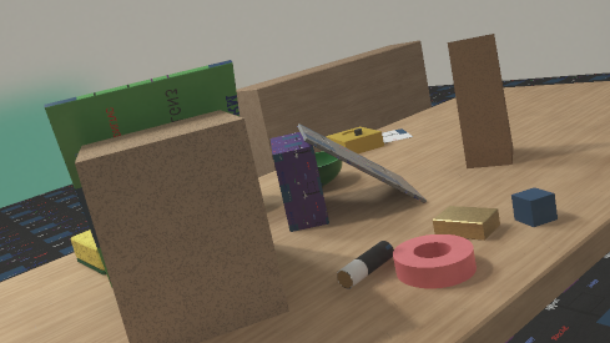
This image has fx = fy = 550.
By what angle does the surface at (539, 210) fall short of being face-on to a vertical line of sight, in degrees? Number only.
90
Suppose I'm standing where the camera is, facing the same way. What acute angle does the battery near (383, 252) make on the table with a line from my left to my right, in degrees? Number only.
48
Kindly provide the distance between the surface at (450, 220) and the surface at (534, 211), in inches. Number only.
3
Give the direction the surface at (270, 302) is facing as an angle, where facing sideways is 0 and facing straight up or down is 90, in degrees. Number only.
0
